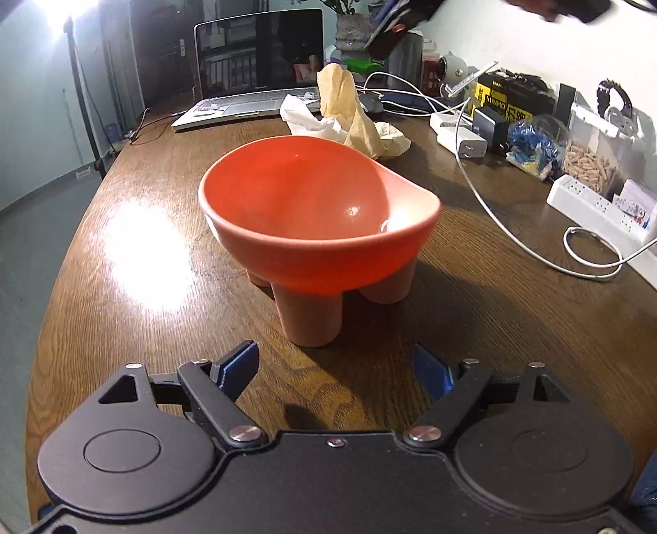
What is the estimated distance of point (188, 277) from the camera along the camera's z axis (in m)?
0.213

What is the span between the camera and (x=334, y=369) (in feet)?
0.534

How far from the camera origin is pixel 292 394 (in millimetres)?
151

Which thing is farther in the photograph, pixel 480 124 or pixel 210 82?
pixel 210 82

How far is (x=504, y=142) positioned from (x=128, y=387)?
19.09 inches

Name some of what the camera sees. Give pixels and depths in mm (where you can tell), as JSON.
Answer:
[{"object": "wooden table", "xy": [136, 296], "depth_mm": 198}, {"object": "orange footed bowl", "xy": [316, 222]}]

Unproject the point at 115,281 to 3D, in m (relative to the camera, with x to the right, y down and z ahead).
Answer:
(-0.185, 0.009, 0.208)

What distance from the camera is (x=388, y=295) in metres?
0.189

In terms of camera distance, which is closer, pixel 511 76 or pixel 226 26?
pixel 511 76

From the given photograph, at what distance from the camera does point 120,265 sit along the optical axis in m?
0.223

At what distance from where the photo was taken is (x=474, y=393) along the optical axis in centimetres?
7.4

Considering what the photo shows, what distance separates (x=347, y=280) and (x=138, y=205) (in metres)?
0.299

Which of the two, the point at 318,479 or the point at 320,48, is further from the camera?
the point at 320,48

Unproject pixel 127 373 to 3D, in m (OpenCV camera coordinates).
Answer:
(-0.069, 0.034, 0.079)

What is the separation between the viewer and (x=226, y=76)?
59.8cm

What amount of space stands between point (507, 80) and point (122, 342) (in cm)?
62.0

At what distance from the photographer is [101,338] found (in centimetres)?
16.9

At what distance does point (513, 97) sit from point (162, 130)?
2.175 ft
